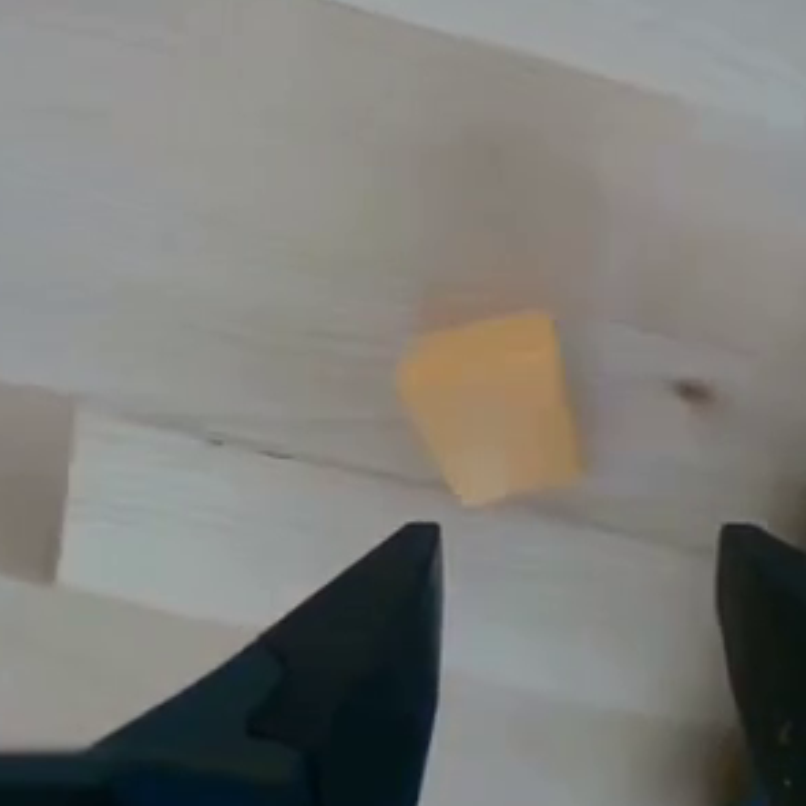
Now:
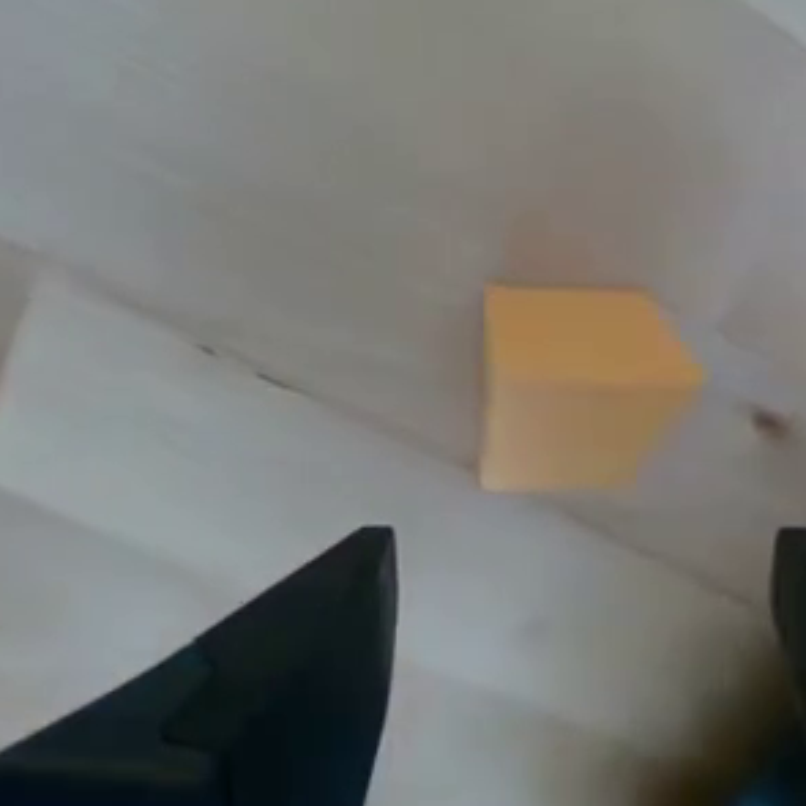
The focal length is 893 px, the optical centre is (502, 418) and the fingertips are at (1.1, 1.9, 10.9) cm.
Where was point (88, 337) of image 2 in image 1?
[123, 454]
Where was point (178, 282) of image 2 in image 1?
[179, 394]
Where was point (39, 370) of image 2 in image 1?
[96, 490]
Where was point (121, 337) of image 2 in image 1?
[148, 448]
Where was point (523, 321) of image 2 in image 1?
[429, 356]
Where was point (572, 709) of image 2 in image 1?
[599, 693]
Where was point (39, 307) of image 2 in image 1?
[83, 440]
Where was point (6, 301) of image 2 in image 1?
[54, 442]
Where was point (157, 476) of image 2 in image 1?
[202, 555]
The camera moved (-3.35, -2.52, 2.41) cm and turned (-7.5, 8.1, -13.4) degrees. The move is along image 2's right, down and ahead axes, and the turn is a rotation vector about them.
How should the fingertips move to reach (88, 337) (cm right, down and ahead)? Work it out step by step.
Match in image 1: (123, 454)
Lens distortion: small
Corrected for the turn = (123, 454) rotated by (7.5, -8.1, 13.4) degrees = (-24, 224)
Shift in y = 224 - 337 = -113 px
Pixels from centre = 224 - 418 = -194 px
Depth = (focal length * move down - pixels from centre * move ahead) / shift = (893 * (-2.52) - (-194) * 2.41) / (-113) = (-2250.36 - (-467.54)) / (-113) = -1782.82 / (-113) = 15.8 cm
Right of the camera = (x - centre x) * depth / focal length = (88 - 502) * 15.8 / 893 = -7.3 cm
Down from the camera = (y - centre y) * depth / focal length = (337 - 418) * 15.8 / 893 = -1.4 cm
From the fingertips = (right, down, depth) - fingertips = (-7.3, -1.4, 15.8) - (1.1, 1.9, 10.9) = (-8.4, -3.3, 4.9) cm
Would closing now pinch that exact spot? no
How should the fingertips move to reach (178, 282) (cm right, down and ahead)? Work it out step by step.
Match in image 1: (179, 394)
Lens distortion: small
Corrected for the turn = (179, 394) rotated by (7.5, -8.1, 13.4) degrees = (51, 175)
Shift in x = 51 - 178 = -127 px
Pixels from centre = 51 - 502 = -451 px
Depth = (focal length * move right - pixels from centre * move ahead) / shift = (893 * (-3.35) - (-451) * 2.41) / (-127) = (-2991.55 - (-1086.91)) / (-127) = -1904.64 / (-127) = 15.0 cm
Right of the camera = (x - centre x) * depth / focal length = (178 - 502) * 15.0 / 893 = -5.4 cm
Down from the camera = (y - centre y) * depth / focal length = (282 - 418) * 15.0 / 893 = -2.3 cm
From the fingertips = (right, down, depth) - fingertips = (-5.4, -2.3, 15.0) - (1.1, 1.9, 10.9) = (-6.5, -4.2, 4.1) cm
Would closing now pinch that exact spot? no
